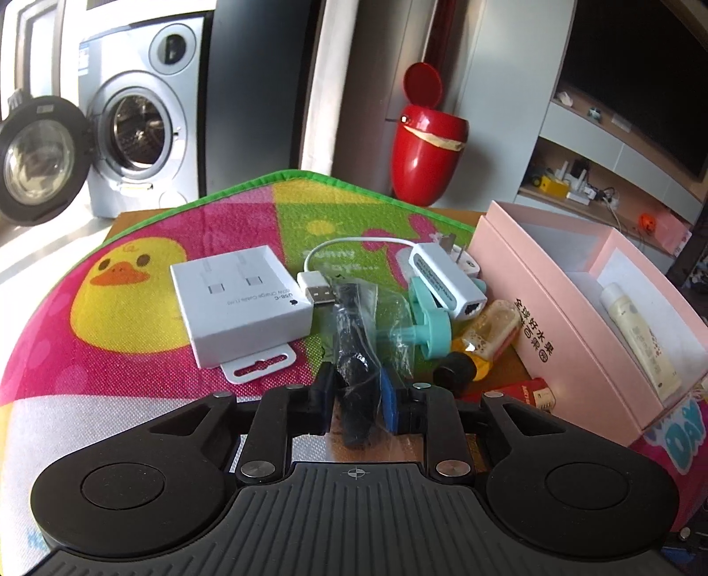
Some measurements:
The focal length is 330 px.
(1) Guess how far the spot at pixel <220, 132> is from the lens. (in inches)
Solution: Roughly 38.2 in
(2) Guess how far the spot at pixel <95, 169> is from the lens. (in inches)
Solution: Roughly 38.8 in
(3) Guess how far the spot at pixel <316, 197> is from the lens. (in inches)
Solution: Roughly 12.8 in
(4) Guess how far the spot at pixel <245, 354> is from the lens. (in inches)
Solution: Roughly 6.6 in
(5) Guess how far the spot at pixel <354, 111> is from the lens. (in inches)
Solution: Roughly 44.6 in
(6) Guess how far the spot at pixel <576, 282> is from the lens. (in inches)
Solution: Roughly 11.9 in
